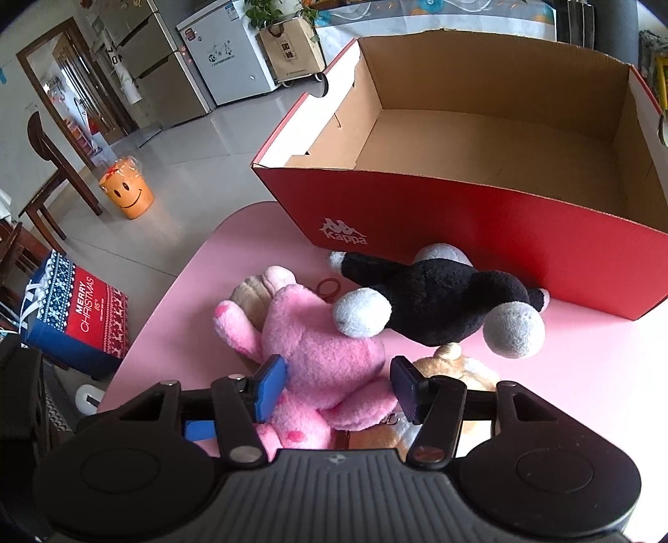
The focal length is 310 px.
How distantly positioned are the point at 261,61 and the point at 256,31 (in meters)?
0.196

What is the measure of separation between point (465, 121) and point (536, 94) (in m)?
0.098

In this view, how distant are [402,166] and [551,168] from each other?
0.535 ft

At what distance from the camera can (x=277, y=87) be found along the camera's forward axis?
1540mm

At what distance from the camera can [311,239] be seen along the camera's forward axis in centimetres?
29.4

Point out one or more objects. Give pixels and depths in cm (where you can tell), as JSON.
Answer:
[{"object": "small red ring", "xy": [328, 288]}, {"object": "red Kappa box", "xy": [522, 242], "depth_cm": 16.4}, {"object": "orange smiley bucket", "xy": [127, 194], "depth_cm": 101.7}, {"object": "pink plush", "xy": [317, 347], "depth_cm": 13.4}]

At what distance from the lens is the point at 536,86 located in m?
0.230

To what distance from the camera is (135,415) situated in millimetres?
68

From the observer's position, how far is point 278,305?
0.152 m

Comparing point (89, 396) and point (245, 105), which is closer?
point (89, 396)

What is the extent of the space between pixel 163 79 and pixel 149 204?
48.31 inches

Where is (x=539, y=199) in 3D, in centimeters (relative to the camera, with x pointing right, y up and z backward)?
(10.0, 4.5, -12.6)

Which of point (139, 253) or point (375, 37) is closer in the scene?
point (375, 37)

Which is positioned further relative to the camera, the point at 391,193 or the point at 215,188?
the point at 215,188

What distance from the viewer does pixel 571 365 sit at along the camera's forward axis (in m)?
0.173

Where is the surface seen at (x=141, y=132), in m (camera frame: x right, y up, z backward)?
(-2.021, 1.637, -2.457)

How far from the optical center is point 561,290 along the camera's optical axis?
0.187 m

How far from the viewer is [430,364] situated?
0.486ft
